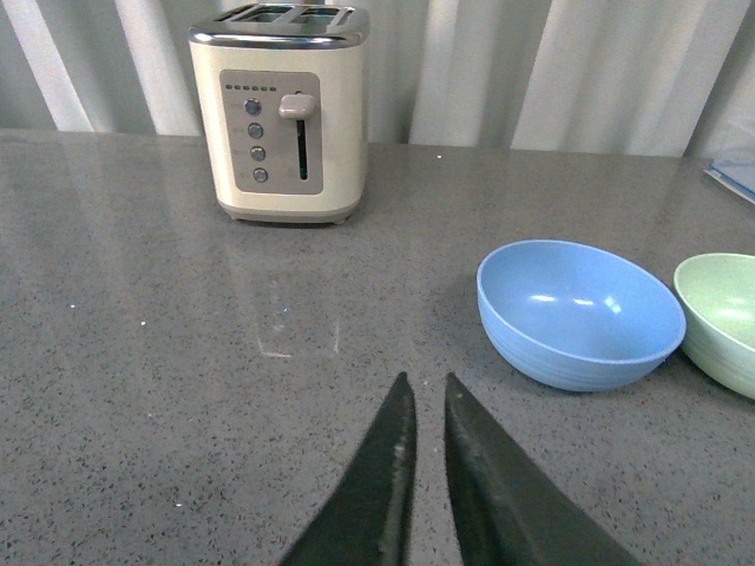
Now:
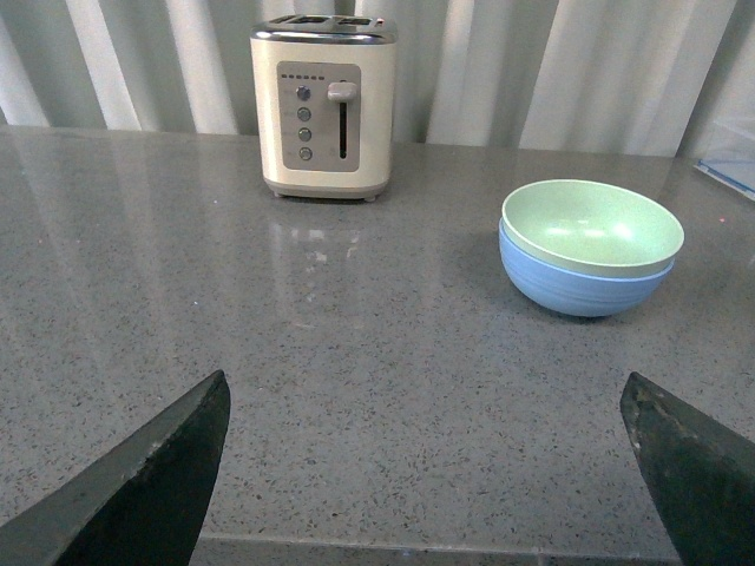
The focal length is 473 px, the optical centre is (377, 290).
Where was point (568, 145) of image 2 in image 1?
[566, 145]
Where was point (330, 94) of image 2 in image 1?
[282, 111]
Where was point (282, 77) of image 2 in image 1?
[227, 88]
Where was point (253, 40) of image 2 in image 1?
[191, 44]
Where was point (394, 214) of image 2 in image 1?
[365, 240]
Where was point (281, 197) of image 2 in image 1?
[238, 221]
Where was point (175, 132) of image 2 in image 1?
[131, 134]
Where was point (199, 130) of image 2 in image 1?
[158, 130]
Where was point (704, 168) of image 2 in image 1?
[716, 173]
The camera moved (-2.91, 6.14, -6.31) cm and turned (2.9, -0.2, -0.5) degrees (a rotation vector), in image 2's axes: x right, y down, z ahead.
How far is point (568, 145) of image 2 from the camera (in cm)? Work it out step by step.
Match in image 1: (566, 145)
Lens distortion: small
Corrected for the turn = (566, 145) rotated by (-2.9, 0.2, 0.5) degrees = (566, 172)
Shift in y = 172 - 145 = 27 px
Pixels from centre = 172 - 290 = -118 px
Depth = (focal length * move down - pixels from centre * move ahead) / shift = (473 * 6.14 - (-118) * (-6.31)) / 27 = (2904.22 - 744.58) / 27 = 2159.64 / 27 = 80.0 cm
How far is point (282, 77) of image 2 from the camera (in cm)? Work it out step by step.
Match in image 1: (227, 88)
Lens distortion: small
Corrected for the turn = (227, 88) rotated by (-2.9, 0.2, 0.5) degrees = (233, 115)
Shift in x = 233 - 282 = -49 px
Pixels from centre = 233 - 377 = -144 px
Depth = (focal length * move right - pixels from centre * move ahead) / shift = (473 * (-2.91) - (-144) * (-6.31)) / (-49) = (-1376.43 - 908.64) / (-49) = -2285.07 / (-49) = 46.6 cm
